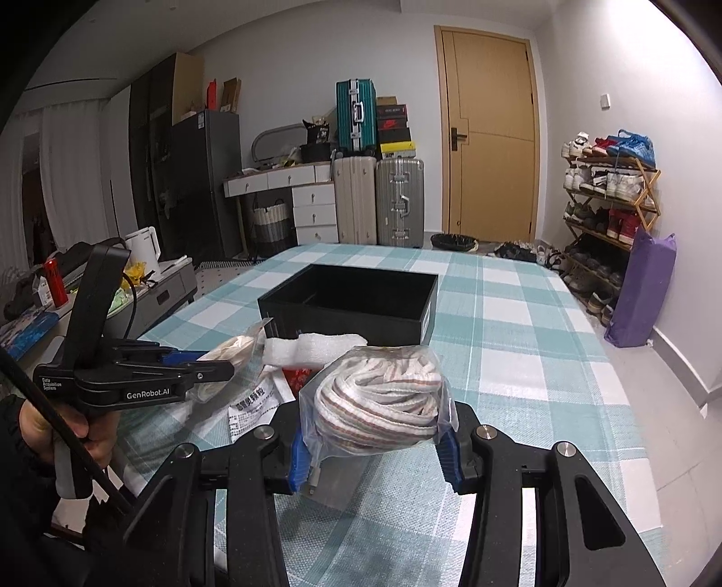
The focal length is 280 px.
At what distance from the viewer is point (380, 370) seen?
10.3 centimetres

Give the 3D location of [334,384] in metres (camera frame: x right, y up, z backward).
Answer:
(-0.014, -0.026, -0.096)

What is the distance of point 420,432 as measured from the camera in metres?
0.086

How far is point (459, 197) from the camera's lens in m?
2.342

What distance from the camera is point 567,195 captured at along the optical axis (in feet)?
5.415

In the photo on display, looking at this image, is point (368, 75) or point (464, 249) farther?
point (368, 75)

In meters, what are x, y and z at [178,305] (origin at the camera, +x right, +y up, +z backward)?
(-0.936, 0.038, -1.088)

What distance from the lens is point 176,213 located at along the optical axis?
7.142 feet

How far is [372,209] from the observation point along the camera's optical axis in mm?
1966

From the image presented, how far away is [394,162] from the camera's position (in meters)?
1.793

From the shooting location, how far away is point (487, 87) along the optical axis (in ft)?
5.644

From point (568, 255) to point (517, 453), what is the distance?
1.963 metres

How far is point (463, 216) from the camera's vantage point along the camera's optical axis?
2433mm

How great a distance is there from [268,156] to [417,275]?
2.566 metres

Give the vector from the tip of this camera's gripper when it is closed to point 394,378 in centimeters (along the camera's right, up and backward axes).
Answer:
(0.6, 1.3, 3.1)

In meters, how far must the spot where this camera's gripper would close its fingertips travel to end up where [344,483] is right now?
0.109

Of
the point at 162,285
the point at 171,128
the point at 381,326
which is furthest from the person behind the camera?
the point at 171,128

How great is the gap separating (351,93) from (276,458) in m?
2.304

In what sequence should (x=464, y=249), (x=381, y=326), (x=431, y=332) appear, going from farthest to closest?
(x=464, y=249) > (x=431, y=332) > (x=381, y=326)

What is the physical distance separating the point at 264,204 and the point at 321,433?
2.550 meters

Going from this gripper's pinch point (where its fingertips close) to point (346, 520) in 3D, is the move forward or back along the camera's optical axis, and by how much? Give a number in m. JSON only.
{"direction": "forward", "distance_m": 0.024}

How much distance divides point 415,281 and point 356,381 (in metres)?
0.265

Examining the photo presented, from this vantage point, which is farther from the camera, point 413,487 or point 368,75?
point 368,75

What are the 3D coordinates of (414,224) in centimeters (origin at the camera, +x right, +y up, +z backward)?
(31.6, 69.3, -208.4)

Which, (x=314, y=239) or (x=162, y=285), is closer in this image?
(x=162, y=285)

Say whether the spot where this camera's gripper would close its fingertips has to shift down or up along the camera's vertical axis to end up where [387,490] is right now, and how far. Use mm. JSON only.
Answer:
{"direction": "down", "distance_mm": 95}

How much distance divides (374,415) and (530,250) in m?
2.430
